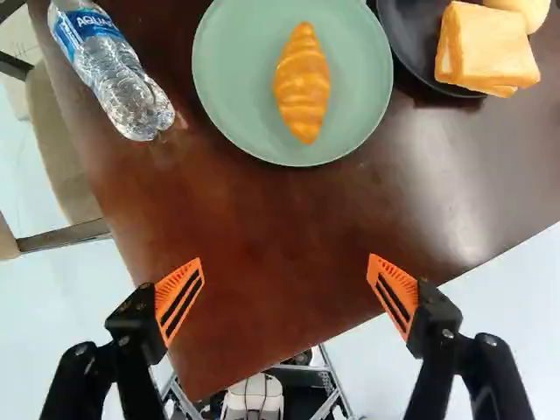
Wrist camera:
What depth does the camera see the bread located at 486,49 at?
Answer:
0.253 m
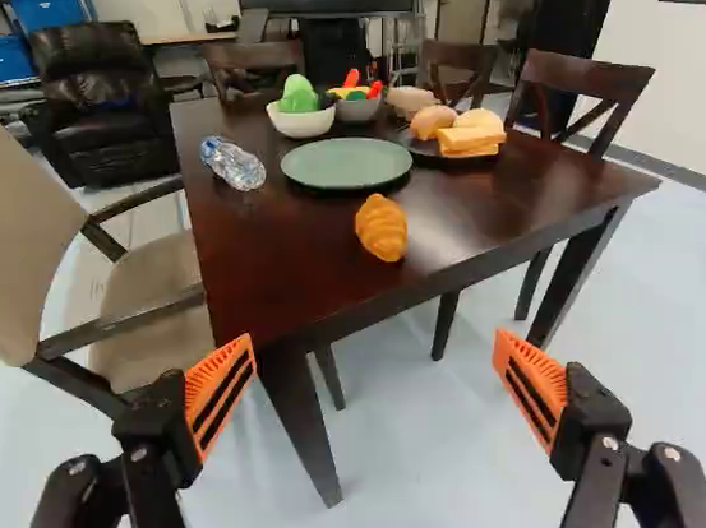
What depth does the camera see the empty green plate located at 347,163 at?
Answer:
0.624 m
